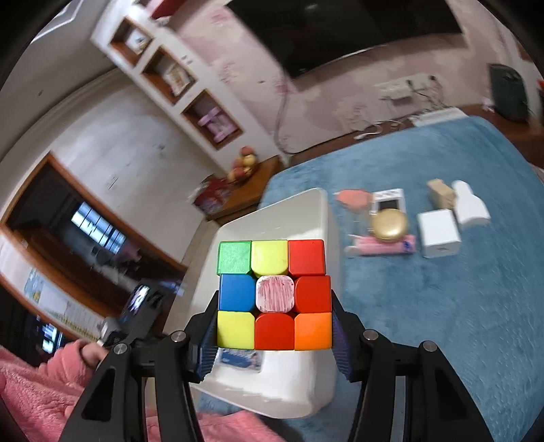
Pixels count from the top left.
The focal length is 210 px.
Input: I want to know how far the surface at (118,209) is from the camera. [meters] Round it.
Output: 1.57 meters.
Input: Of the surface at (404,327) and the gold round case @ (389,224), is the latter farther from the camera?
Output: Yes.
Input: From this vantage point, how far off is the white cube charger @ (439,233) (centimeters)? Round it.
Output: 20 centimeters.
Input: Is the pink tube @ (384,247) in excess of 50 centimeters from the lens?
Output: No.
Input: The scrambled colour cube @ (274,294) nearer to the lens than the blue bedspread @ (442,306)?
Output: Yes.
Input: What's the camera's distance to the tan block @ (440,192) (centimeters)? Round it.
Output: 21 centimeters.
